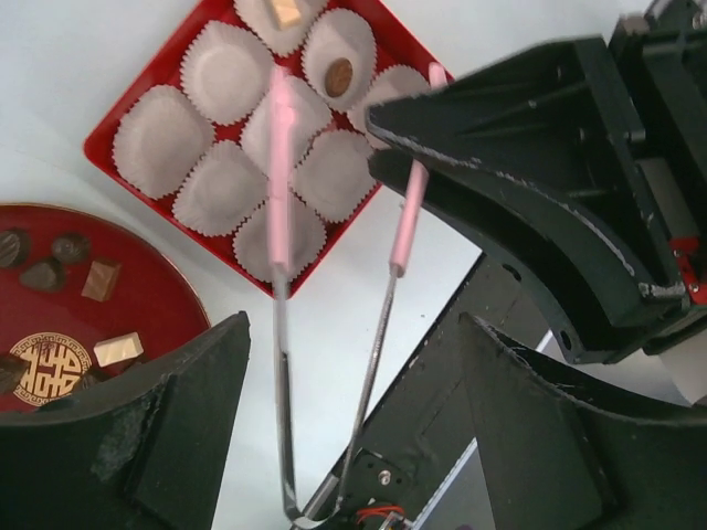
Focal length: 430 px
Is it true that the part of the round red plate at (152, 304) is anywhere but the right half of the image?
Yes
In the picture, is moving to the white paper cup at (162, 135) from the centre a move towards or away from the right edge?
Away from
